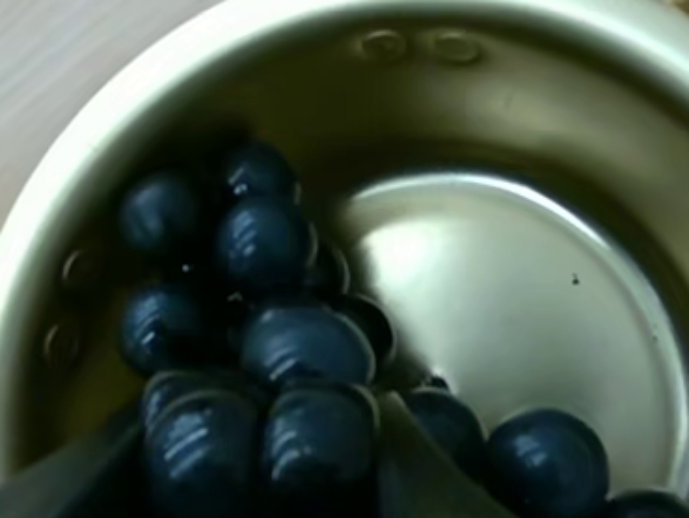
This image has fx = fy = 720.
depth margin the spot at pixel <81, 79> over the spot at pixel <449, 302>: 4.8 cm
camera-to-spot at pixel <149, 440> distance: 9.9 cm
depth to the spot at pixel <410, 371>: 18.4 cm
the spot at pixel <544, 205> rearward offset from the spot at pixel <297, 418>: 8.4 cm
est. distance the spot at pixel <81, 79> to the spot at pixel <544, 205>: 15.2 cm
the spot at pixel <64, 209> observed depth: 14.3 cm
